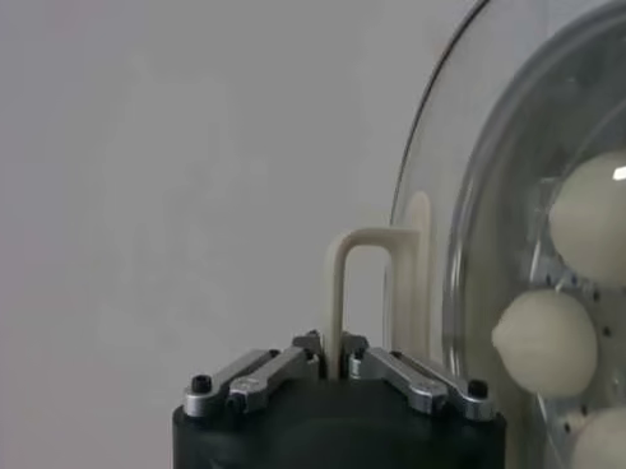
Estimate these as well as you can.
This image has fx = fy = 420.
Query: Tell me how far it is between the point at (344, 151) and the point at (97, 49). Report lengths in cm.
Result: 36.1
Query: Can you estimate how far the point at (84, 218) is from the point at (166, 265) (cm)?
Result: 12.5
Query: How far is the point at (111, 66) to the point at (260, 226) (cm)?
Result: 29.5
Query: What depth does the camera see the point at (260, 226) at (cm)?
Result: 55.7
